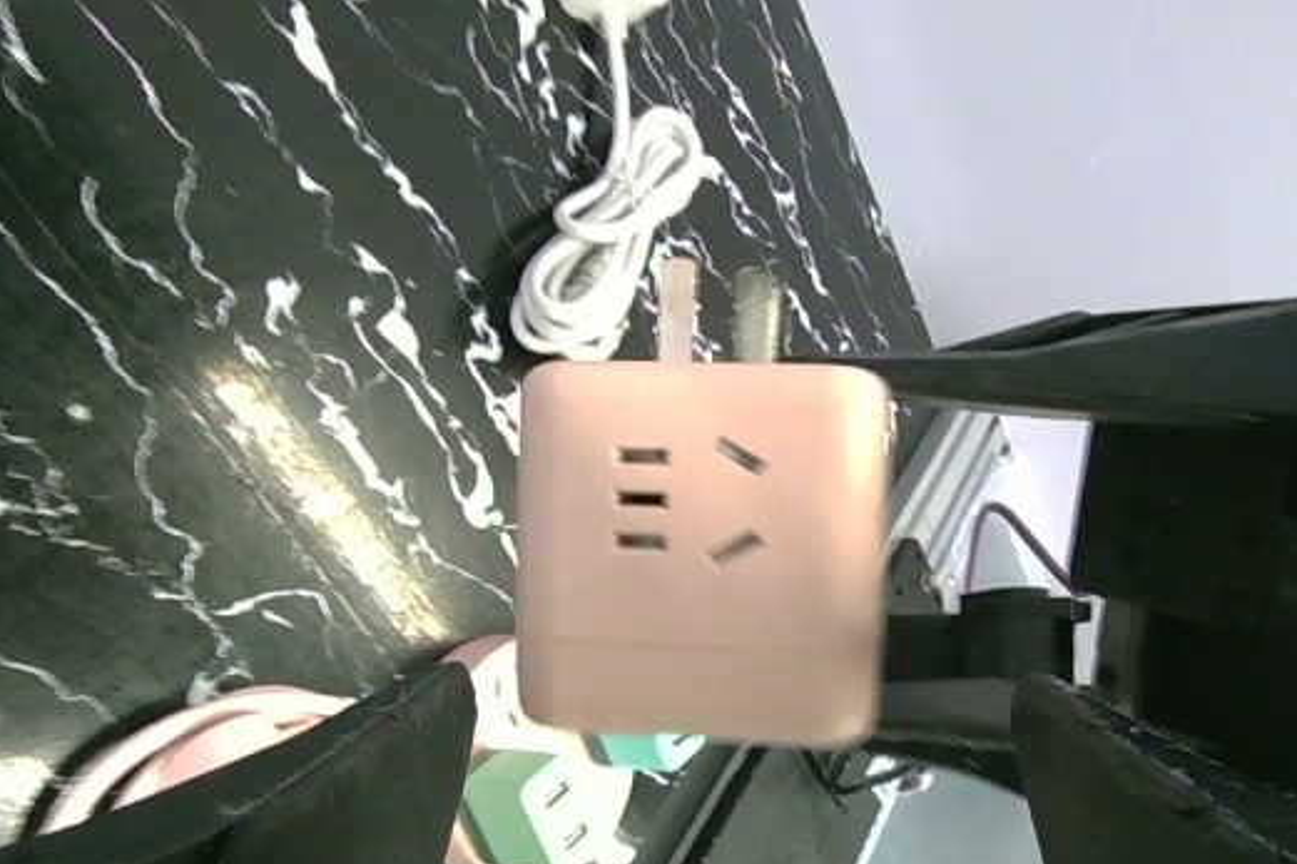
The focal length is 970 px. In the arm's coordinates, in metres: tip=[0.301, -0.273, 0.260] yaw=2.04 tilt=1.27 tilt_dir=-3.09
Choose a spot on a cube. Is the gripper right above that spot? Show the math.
Cube: at (705, 544)
Where the gripper would land: (743, 690)
Offset right in the image ≈ -0.012 m
Offset up in the image ≈ 0.021 m
Image right, in the arm's axes = (cos(yaw), sin(yaw)) = (cos(2.04), sin(2.04)) = (-0.452, 0.892)
Image up, in the arm's axes = (-sin(yaw), cos(yaw)) = (-0.892, -0.452)
Move = offset right × image right + offset up × image up = -0.012 × (-0.452, 0.892) + 0.021 × (-0.892, -0.452) = (-0.013, -0.020) m
New position = tip + move = (0.301, -0.273) + (-0.013, -0.020) = (0.288, -0.293) m
Distance to move = √((-0.013)² + (-0.020)²) = 0.024 m
Lined up (within 0.02 m)? 0.024 ≥ 0.02, so no
